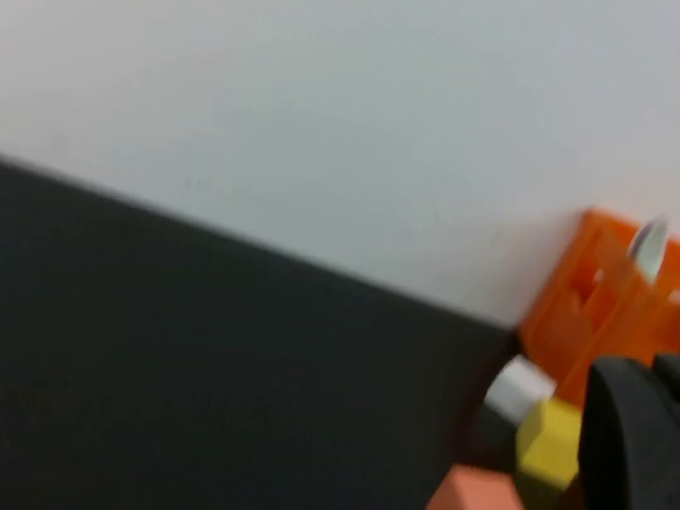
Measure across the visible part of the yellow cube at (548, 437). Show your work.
True size ≈ 5.3 cm
Endpoints: (545, 481), (551, 400)
Apparent size = √((551 − 545)² + (481 − 400)²) = 81 px
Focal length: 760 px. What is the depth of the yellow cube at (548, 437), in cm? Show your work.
Depth = focal length × true size / apparent size = 760 × 5.3 / 81 = 49.7 cm
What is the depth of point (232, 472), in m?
0.396
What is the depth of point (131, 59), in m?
0.570
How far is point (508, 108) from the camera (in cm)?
58.5
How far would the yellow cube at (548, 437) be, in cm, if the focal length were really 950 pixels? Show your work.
Depth = focal length × true size / apparent size = 950 × 5.3 / 81 = 62.2 cm
